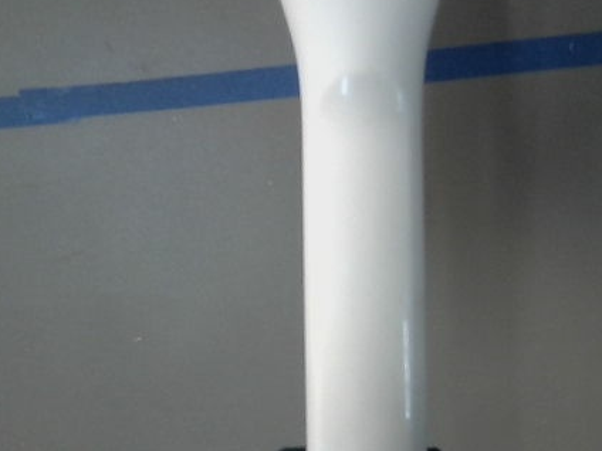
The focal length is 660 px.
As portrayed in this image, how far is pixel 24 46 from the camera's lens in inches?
8.26

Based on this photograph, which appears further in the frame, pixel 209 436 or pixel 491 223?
pixel 209 436

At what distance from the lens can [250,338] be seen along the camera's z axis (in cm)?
24.7

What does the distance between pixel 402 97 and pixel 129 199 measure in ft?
0.421

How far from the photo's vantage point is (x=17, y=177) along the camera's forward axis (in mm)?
227

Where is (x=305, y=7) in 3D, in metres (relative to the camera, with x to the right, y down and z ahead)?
(0.001, -0.043, 0.130)

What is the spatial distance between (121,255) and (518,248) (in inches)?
5.55

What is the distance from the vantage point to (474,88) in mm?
209

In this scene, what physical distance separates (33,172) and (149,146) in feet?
0.137

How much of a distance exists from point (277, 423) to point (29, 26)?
16.8 cm

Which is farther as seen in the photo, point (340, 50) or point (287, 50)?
point (287, 50)

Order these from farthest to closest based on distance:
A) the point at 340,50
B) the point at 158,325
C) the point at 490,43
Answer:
the point at 158,325 → the point at 490,43 → the point at 340,50

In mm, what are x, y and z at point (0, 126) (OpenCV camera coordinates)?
(-99, -33, 220)

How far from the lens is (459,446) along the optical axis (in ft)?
0.856

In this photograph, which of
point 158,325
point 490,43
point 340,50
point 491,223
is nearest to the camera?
point 340,50

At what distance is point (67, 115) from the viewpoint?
0.714ft

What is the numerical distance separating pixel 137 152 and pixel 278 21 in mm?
64

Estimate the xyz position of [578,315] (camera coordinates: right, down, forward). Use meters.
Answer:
(0.102, 0.033, 0.237)

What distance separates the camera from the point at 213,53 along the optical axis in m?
0.208

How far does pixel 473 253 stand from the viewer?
230 mm

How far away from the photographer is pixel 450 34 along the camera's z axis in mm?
203

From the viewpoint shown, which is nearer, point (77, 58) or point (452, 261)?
point (77, 58)
